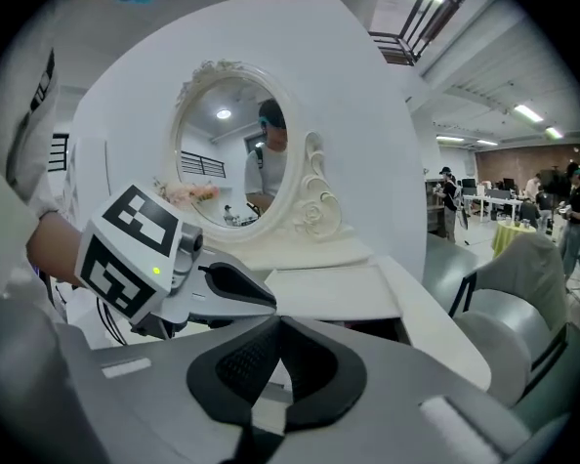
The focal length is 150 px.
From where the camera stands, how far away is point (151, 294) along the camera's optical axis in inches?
2.55

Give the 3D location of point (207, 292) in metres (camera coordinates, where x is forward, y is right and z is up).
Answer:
(0.120, -0.077, -0.056)

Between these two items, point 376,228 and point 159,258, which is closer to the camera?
point 159,258

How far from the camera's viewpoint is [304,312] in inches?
8.30

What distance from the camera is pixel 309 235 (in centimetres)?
46.1

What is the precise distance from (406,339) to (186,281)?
25.7 cm

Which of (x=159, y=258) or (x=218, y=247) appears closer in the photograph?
(x=159, y=258)

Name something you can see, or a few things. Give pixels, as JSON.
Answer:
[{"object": "mirror", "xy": [227, 146]}]

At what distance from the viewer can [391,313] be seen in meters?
0.164

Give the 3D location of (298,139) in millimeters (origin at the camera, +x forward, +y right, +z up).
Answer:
(392, 26, 268)

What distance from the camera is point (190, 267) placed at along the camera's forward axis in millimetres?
116

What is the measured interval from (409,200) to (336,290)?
419 mm

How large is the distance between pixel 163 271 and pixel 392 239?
0.566 m

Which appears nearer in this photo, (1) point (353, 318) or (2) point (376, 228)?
(1) point (353, 318)

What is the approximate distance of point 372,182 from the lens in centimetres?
41.9

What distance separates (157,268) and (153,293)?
1.6 cm

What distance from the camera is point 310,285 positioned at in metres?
0.277

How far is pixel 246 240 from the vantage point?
0.492 m
